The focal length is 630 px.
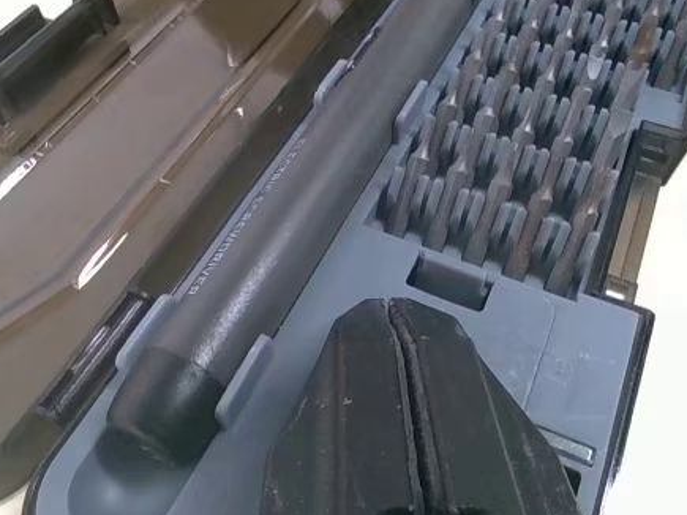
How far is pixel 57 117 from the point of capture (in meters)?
0.153

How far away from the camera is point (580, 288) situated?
110 mm

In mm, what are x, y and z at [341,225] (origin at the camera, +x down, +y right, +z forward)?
(-6, 0, 119)

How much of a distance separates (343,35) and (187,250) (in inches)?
2.86

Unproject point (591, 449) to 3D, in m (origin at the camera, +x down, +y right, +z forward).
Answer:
(0.029, 0.037, 0.092)

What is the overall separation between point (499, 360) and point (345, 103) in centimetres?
6.1

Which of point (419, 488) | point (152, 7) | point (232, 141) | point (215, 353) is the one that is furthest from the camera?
point (152, 7)

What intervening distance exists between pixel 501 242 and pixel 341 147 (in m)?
0.035

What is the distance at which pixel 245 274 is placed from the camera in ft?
0.336

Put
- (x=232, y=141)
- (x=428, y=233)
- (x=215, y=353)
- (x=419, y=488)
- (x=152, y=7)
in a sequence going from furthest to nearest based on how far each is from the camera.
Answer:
(x=152, y=7) → (x=232, y=141) → (x=428, y=233) → (x=215, y=353) → (x=419, y=488)

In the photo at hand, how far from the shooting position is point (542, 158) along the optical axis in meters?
0.127

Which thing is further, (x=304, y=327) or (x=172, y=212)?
(x=172, y=212)

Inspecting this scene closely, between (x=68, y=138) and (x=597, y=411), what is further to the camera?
(x=68, y=138)

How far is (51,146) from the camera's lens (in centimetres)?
14.7

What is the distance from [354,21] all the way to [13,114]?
89mm

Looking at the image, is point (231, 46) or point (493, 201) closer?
point (493, 201)

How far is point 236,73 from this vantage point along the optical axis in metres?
0.164

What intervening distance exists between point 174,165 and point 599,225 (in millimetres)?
92

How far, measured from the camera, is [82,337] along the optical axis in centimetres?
11.6

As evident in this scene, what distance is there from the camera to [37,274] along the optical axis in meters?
0.124

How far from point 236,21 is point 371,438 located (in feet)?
0.483

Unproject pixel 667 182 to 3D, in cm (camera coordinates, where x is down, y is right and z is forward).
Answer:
(-1.6, 7.0, 13.7)

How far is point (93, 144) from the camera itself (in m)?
0.147
